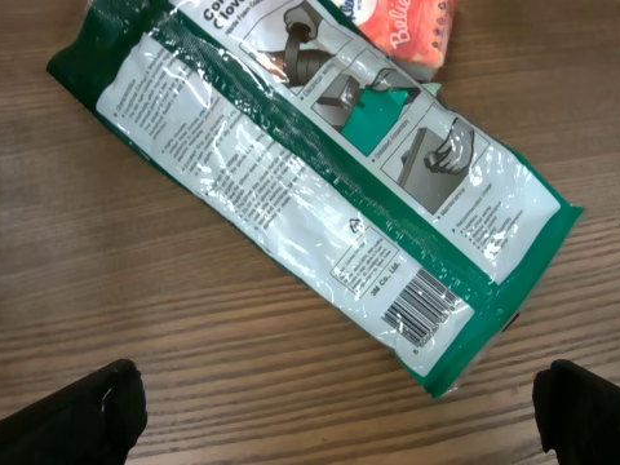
To centre the barcode in a zoomed-in view, which direction should the view window pan, right or left? Answer in JSON.
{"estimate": "right"}

If I flick the barcode sideways toward whichever left-or-right border of the image is closest, does it go left or right? Answer in JSON.
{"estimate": "right"}

